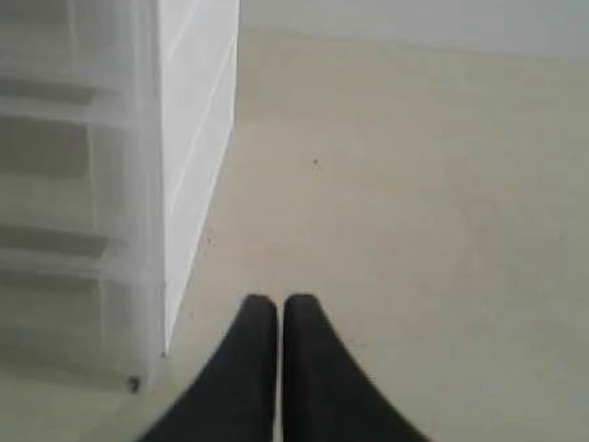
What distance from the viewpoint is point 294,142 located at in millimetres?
478

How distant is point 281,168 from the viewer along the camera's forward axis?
0.450 m

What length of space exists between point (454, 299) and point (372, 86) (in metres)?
0.251

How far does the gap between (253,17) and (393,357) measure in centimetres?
41.7

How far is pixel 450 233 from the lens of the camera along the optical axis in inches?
16.21

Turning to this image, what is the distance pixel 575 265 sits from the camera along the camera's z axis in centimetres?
39.8

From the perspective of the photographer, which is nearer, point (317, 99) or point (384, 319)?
point (384, 319)

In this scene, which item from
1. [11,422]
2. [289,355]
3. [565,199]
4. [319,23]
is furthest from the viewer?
[319,23]

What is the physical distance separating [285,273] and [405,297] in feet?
0.222

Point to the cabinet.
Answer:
(192, 74)

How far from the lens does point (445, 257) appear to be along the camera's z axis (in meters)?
0.393

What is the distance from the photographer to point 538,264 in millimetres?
396

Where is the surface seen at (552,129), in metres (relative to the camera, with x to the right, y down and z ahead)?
(0.209, -0.075, 0.527)

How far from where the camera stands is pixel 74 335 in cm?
32.0

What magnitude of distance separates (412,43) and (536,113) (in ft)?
0.504

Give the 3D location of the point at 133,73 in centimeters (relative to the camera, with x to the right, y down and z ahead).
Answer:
(-5.7, -5.2, 22.7)

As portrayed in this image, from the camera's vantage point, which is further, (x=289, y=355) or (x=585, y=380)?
(x=585, y=380)

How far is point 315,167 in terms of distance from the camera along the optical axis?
0.456 m
